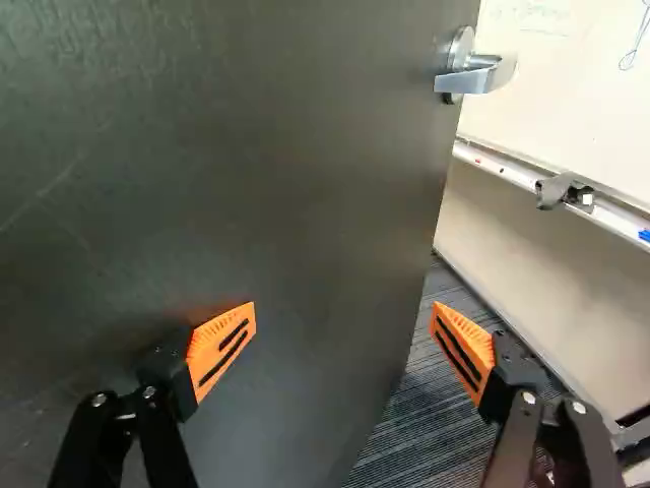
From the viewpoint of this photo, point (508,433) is 3 inches away.
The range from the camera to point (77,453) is 3 inches.
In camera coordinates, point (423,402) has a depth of 35 inches.
